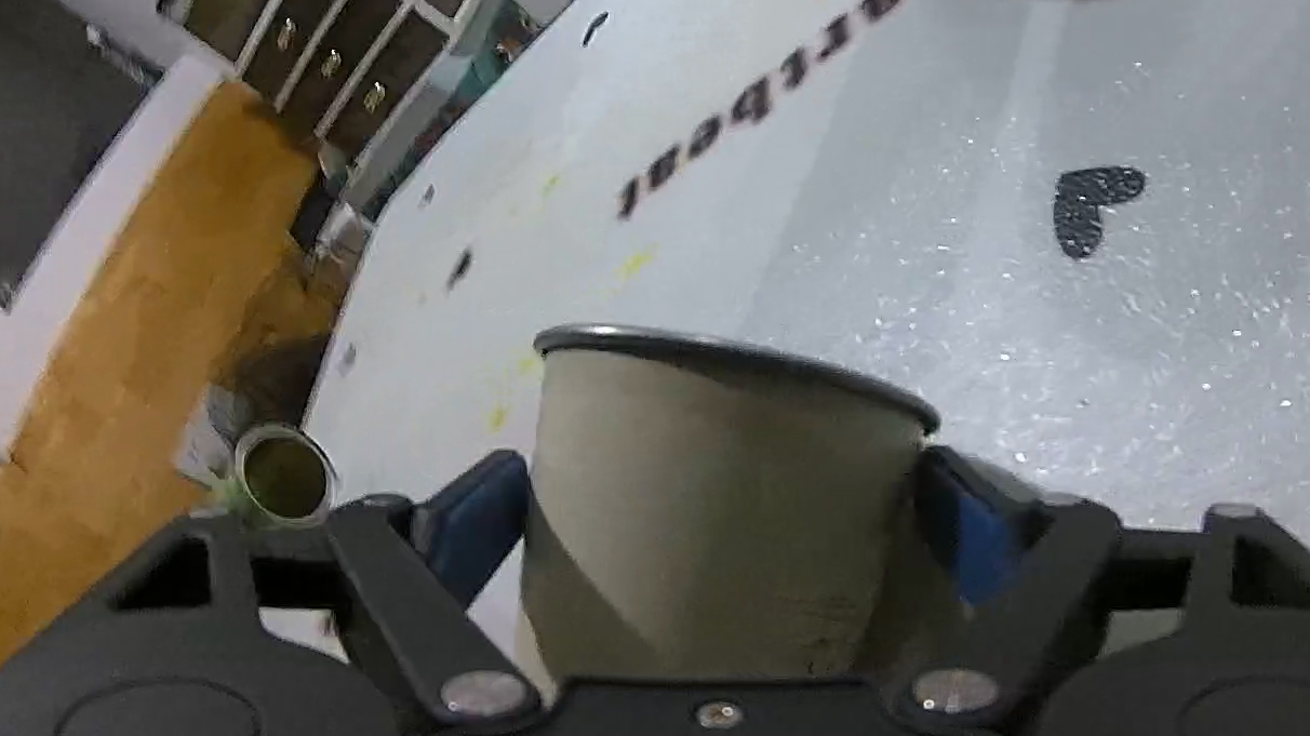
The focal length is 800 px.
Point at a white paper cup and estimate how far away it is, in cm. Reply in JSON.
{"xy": [718, 491], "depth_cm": 10.5}
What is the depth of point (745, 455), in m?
0.105
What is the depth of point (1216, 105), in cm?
15.4
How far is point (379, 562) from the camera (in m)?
0.077
